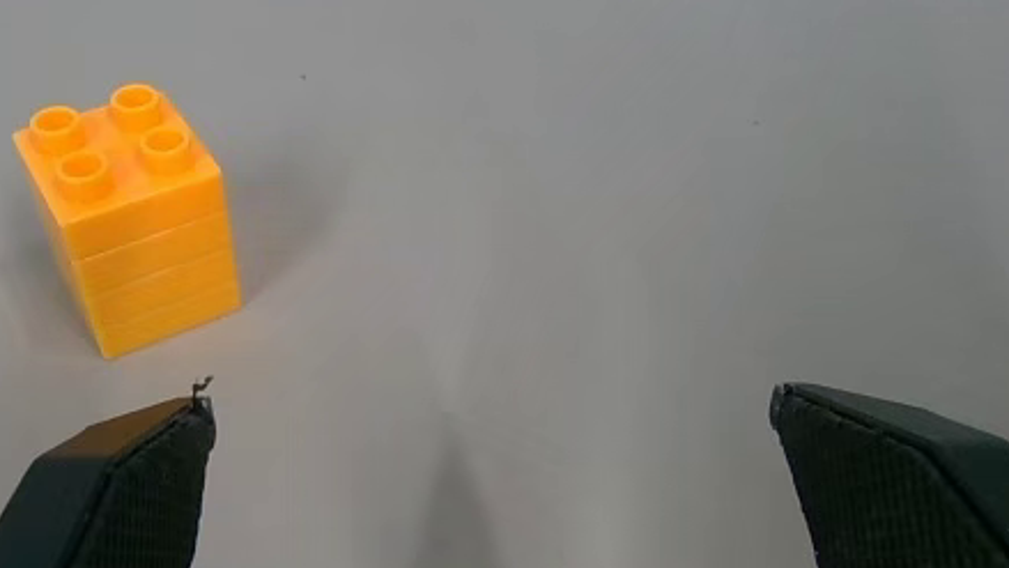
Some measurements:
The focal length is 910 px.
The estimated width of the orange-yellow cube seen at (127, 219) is 3 centimeters.
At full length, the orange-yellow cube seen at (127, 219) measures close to 5 centimeters.
